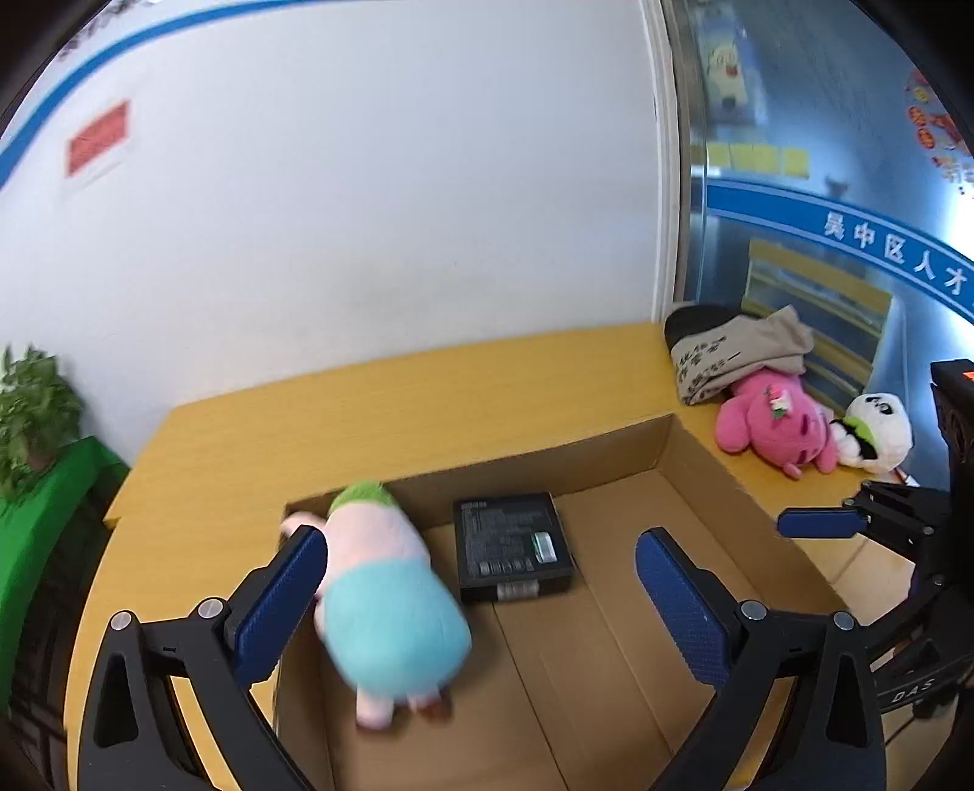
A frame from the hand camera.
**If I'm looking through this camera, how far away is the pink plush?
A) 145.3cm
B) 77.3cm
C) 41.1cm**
C) 41.1cm

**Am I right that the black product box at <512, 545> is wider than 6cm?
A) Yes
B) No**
A) Yes

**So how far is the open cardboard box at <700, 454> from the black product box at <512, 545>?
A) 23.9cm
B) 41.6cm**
A) 23.9cm

